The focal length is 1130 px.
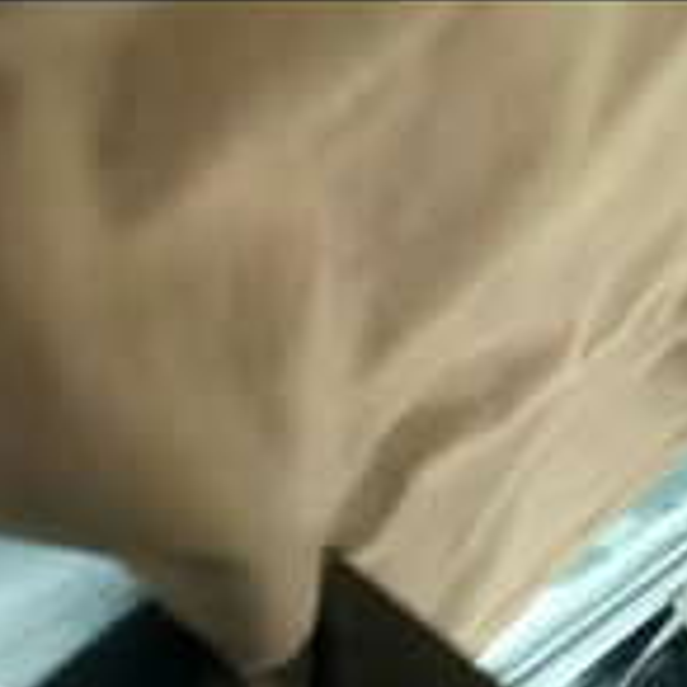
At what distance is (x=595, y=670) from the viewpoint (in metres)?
0.587

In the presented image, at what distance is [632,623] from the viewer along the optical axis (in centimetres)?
55.0

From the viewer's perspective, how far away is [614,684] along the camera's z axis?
626mm

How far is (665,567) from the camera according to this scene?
52.7 centimetres

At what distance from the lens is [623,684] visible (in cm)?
63.1

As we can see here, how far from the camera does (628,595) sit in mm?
510

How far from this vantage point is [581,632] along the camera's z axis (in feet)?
1.626
